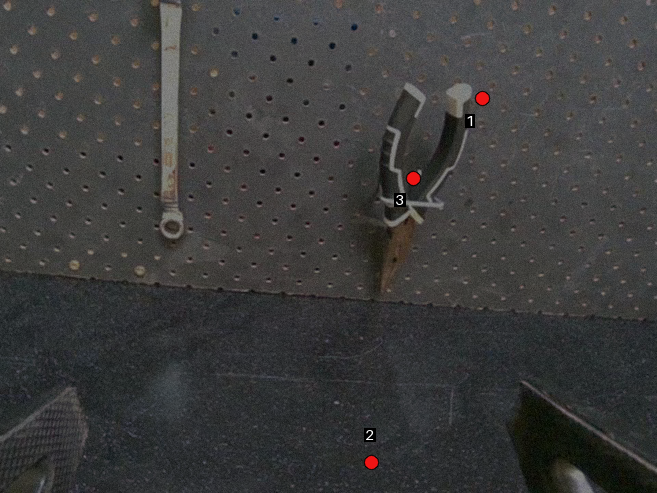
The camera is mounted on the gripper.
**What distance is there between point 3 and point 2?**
192 mm

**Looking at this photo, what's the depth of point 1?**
327 mm

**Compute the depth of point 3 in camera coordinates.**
330 mm

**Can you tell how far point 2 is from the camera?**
258 mm

